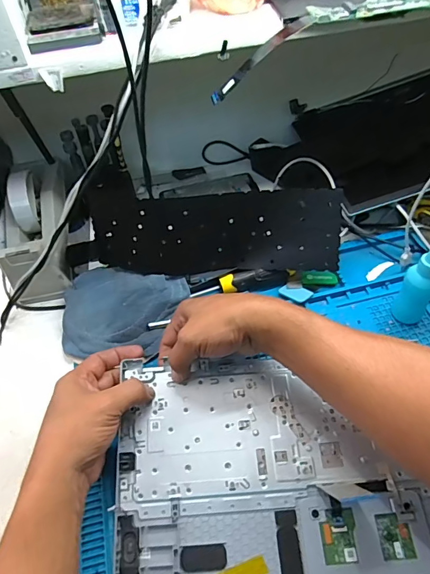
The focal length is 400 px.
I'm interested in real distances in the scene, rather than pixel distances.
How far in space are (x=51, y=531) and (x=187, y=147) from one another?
573 mm

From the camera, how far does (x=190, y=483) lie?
38.1 cm

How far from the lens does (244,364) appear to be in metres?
0.434

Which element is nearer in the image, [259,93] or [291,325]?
[291,325]

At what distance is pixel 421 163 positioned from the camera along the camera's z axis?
0.556 meters

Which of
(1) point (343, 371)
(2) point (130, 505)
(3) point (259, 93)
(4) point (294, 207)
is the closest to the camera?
(1) point (343, 371)

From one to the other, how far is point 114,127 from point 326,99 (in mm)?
406

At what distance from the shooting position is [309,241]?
50.7cm

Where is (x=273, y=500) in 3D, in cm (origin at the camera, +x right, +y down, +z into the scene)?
(5.4, 19.7, 37.3)

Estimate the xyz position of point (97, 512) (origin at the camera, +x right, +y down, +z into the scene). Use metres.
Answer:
(-0.112, 0.216, 0.387)

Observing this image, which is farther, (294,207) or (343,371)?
(294,207)

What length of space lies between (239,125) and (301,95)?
11.0cm

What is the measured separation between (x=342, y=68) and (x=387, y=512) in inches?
23.92

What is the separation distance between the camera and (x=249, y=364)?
17.10 inches

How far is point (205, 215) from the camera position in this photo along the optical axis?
19.80 inches

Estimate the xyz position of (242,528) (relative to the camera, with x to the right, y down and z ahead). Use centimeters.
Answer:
(2.5, 21.8, 36.5)

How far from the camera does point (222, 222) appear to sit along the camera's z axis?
1.669ft

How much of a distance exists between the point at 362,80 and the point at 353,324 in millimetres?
399

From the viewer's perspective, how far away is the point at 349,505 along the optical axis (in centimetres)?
36.9

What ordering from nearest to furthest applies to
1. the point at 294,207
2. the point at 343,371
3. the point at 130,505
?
the point at 343,371 < the point at 130,505 < the point at 294,207

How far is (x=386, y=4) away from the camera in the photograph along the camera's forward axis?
37.9 centimetres

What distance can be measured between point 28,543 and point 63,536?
26 mm

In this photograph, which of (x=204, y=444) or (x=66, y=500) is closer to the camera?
(x=66, y=500)
